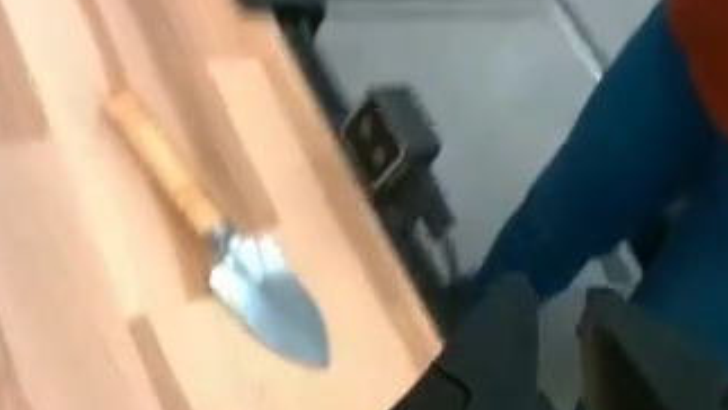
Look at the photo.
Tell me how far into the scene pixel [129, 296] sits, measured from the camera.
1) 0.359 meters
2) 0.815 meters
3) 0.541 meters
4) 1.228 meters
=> 1) 0.359 meters
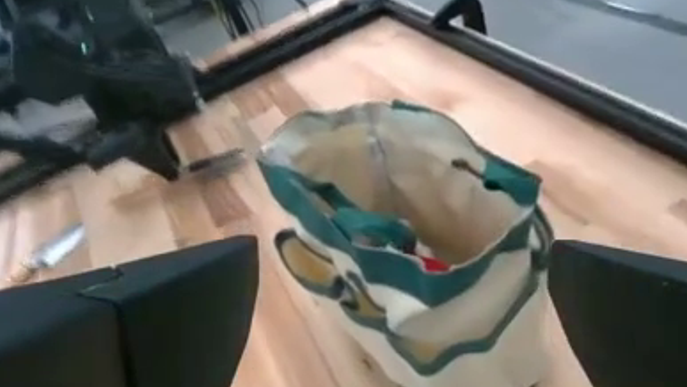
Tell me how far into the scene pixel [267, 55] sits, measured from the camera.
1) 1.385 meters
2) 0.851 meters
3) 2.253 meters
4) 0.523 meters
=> 2) 0.851 meters
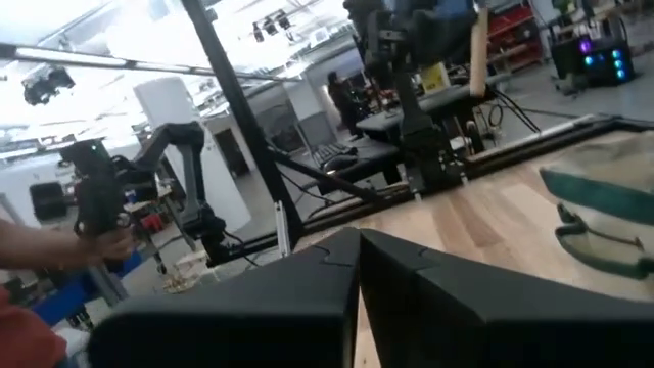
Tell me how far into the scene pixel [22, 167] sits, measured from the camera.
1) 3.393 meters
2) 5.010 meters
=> 1) 3.393 meters
